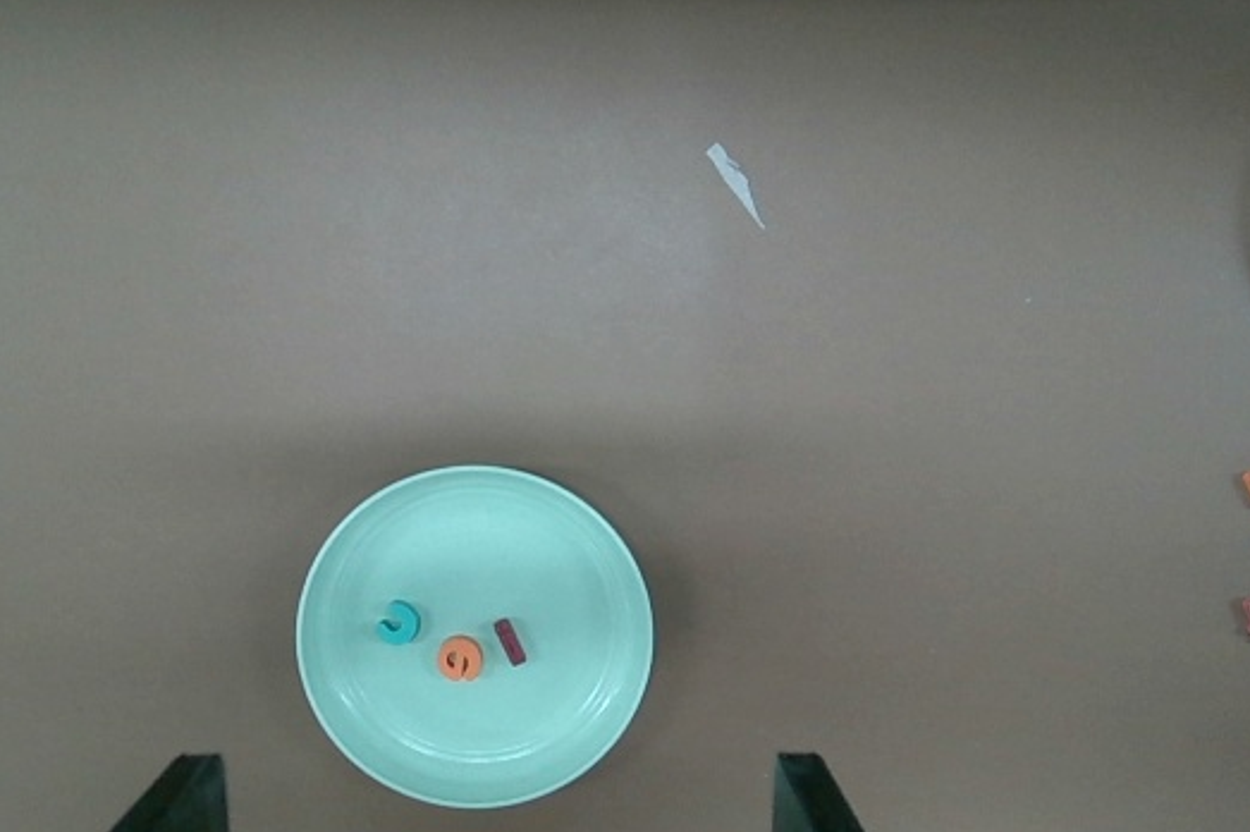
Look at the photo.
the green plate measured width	196 mm
